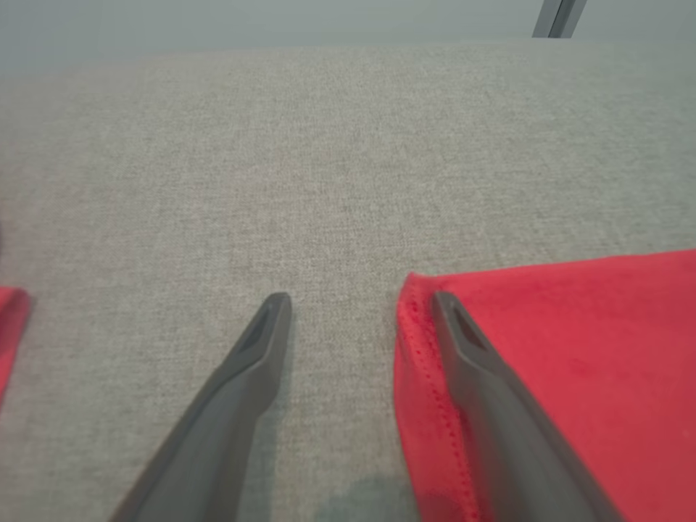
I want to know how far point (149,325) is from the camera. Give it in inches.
4.5 inches
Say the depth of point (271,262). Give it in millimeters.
124 millimeters
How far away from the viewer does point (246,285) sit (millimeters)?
119 millimeters
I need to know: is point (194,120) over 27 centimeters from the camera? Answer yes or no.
No
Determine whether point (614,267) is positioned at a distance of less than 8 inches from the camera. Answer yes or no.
Yes
